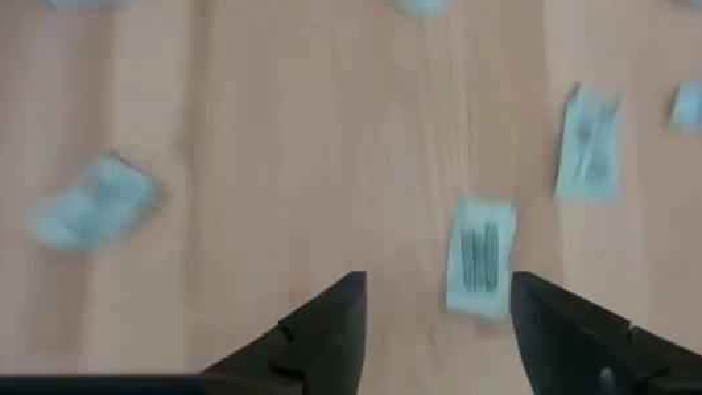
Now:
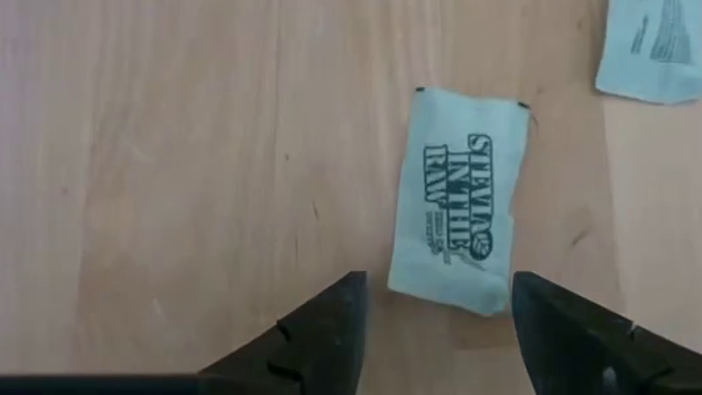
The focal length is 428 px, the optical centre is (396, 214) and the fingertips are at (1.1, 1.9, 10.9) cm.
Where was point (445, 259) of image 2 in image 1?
[474, 289]
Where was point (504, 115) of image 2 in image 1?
[504, 211]
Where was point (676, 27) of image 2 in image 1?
[600, 159]
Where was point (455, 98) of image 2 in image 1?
[478, 203]
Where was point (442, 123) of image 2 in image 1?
[471, 217]
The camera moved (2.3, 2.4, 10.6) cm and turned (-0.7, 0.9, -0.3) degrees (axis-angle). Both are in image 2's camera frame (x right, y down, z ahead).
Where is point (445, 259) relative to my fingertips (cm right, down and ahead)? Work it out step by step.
Match in image 1: (474, 289)
Lens distortion: small
With the camera's turn undone = (474, 289) rotated by (0.7, -0.9, 0.3) degrees = (467, 284)
Shift in y = 284 - 259 = 25 px
Pixels from centre = 284 - 214 = 70 px
Depth = (focal length * move down - pixels from centre * move ahead) / shift = (428 * 2.4 - 70 * 10.6) / 25 = (1027.2 - 742) / 25 = 285.2 / 25 = 11.4 cm
Right of the camera = (x - centre x) * depth / focal length = (445 - 396) * 11.4 / 428 = 1.3 cm
Down from the camera = (y - centre y) * depth / focal length = (259 - 214) * 11.4 / 428 = 1.2 cm
From the fingertips = (right, down, depth) - fingertips = (1.3, 1.2, 11.4) - (1.1, 1.9, 10.9) = (0.2, -0.7, 0.5) cm
Would the fingertips close on that exact spot? maybe
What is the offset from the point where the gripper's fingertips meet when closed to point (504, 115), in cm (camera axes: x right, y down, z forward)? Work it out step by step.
Match in image 1: (504, 211)
Lens distortion: small
With the camera's turn undone = (504, 211) rotated by (0.7, -0.9, 0.3) degrees = (497, 206)
Shift in y = 206 - 115 = 91 px
Pixels from centre = 206 - 214 = -8 px
Depth = (focal length * move down - pixels from centre * move ahead) / shift = (428 * 2.4 - (-8) * 10.6) / 91 = (1027.2 - (-84.8)) / 91 = 1112 / 91 = 12.2 cm
Right of the camera = (x - centre x) * depth / focal length = (504 - 396) * 12.2 / 428 = 3.1 cm
Down from the camera = (y - centre y) * depth / focal length = (115 - 214) * 12.2 / 428 = -2.8 cm
From the fingertips = (right, down, depth) - fingertips = (3.1, -2.8, 12.2) - (1.1, 1.9, 10.9) = (2.0, -4.7, 1.3) cm
Would the fingertips close on that exact spot? no
